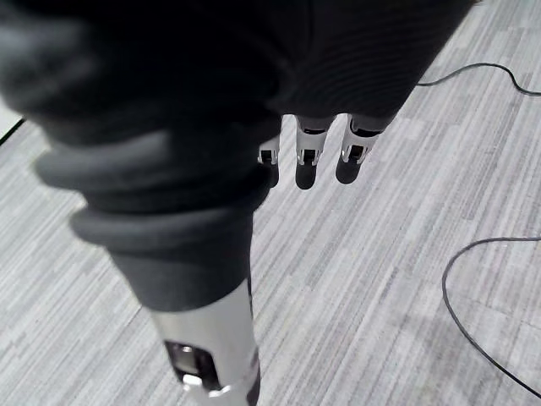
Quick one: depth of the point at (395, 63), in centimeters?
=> About 7.1 cm.
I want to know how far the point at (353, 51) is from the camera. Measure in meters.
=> About 0.066 m.
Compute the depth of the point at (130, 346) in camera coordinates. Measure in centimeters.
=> About 69.4 cm.
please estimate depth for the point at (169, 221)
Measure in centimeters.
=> About 6.6 cm.
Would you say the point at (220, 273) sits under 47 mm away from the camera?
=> No.
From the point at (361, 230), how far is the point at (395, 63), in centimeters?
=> About 67.4 cm.
